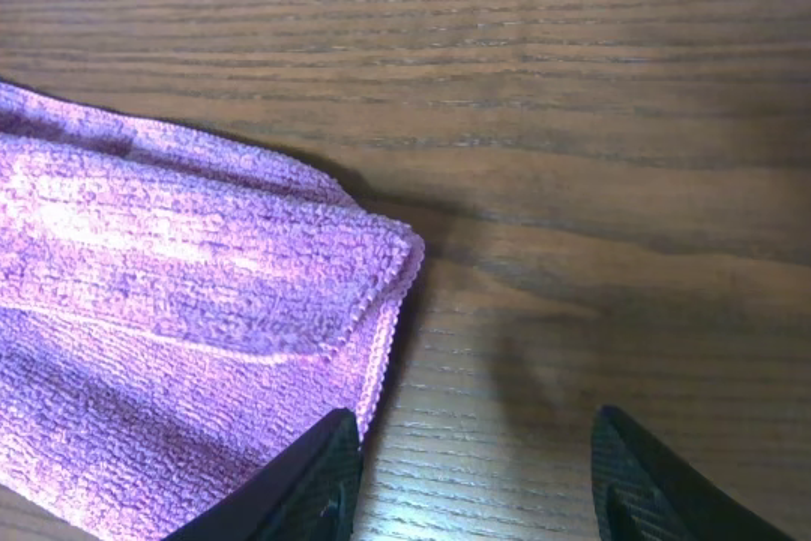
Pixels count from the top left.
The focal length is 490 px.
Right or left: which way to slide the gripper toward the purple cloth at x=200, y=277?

left

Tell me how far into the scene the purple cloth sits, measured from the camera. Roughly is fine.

roughly 0.15 metres

